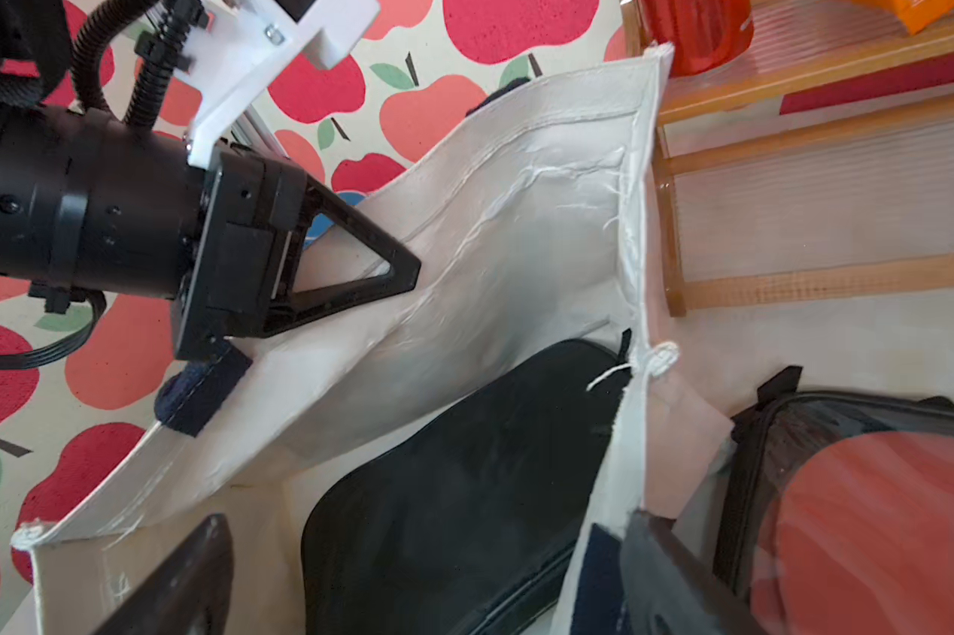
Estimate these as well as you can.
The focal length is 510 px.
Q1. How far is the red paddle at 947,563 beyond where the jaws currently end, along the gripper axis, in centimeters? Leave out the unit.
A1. 9.0

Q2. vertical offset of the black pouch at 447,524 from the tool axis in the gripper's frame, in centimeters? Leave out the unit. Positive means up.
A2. -20.8

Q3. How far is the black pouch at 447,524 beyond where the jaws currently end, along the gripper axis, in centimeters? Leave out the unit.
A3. 16.5

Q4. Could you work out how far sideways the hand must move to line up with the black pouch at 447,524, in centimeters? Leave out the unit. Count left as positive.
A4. -1.6

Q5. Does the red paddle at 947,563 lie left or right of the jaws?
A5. right

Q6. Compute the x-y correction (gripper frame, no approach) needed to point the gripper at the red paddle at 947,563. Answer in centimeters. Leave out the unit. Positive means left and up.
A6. -24.4, -13.5

